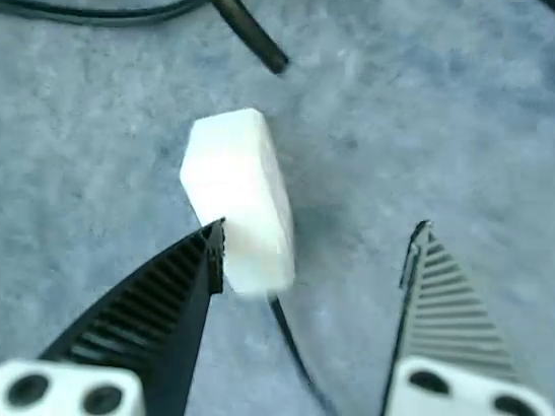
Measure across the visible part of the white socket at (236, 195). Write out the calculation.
Real size ≈ 6.3 cm
Endpoints: (213, 116), (265, 294)
Apparent size = √((265 - 213)² + (294 - 116)²) = 185 px
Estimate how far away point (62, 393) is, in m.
0.072
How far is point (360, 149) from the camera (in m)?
0.155
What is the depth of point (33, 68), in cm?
15.7
